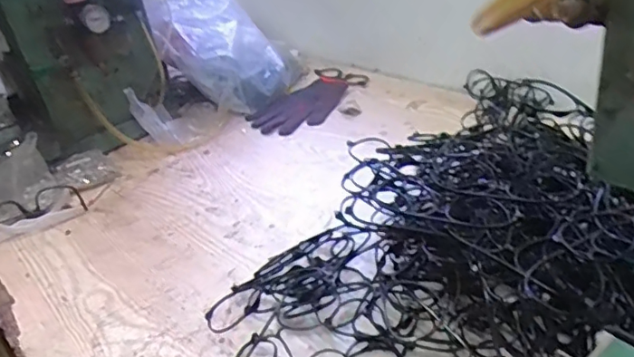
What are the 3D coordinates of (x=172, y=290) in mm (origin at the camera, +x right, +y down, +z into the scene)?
(-187, 145, 699)

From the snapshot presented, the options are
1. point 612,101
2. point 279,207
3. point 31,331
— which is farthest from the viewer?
point 279,207

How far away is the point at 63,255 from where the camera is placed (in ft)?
2.588

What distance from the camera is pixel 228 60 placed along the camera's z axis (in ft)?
3.597

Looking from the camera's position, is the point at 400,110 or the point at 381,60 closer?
the point at 400,110

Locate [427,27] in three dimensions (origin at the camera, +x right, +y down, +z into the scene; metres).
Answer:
(0.324, -0.443, 1.589)

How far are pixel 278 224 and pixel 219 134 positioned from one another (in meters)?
0.345

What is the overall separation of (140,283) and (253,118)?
1.548 feet

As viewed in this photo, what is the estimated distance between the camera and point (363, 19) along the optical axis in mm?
1579

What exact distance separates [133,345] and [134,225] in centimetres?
24.8

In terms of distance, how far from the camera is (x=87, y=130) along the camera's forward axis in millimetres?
1009

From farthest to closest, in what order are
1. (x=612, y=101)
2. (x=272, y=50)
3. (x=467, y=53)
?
(x=467, y=53) → (x=272, y=50) → (x=612, y=101)

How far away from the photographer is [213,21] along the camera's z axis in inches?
43.75

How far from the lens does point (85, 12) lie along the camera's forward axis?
2.712ft

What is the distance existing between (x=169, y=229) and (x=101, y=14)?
1.192 feet

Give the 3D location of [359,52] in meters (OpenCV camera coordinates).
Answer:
(0.129, -0.386, 1.650)

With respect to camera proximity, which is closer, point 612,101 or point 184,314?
point 612,101

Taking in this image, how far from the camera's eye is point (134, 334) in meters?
0.634

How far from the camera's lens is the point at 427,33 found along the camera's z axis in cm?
159.9

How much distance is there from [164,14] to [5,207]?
0.449 meters

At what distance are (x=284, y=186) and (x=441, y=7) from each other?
0.947 meters

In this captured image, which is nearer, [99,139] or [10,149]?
[10,149]

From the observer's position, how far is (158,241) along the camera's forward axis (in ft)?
2.591
